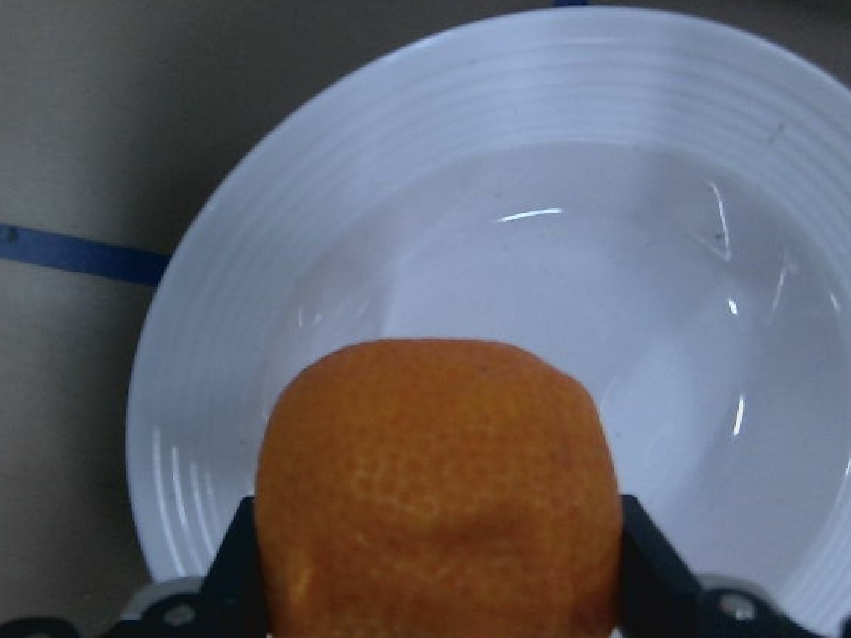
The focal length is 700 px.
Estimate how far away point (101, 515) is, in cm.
21.8
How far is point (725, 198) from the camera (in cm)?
17.8
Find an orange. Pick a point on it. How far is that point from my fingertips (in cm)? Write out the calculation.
Where the fingertips would meet: pixel (432, 528), depth ≈ 16.0 cm
Orange: pixel (444, 495), depth ≈ 12.0 cm
Forward = object depth - fingertip depth = 12.0 - 16.0 = -4.0 cm
Right of the fingertips ≈ -0.1 cm
Down from the fingertips ≈ -2.0 cm
Total distance = sqrt(forward^2 + right^2 + down^2) = sqrt((-4.0)^2 + (-0.1)^2 + (-2.0)^2) = 4.5 cm
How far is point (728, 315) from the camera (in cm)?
19.7
